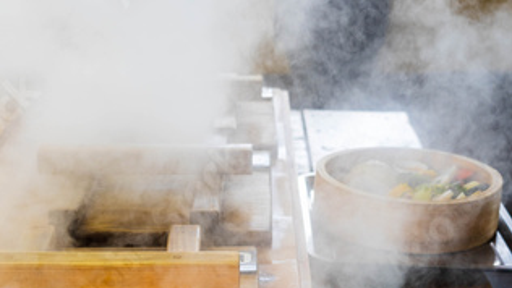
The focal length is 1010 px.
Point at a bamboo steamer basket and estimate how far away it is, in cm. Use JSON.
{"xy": [405, 212], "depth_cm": 156.6}
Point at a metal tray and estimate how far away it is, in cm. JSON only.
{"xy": [469, 259], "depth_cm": 156.2}
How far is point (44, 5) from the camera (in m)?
1.741
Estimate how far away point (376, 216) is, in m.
1.592
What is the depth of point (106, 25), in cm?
179.6
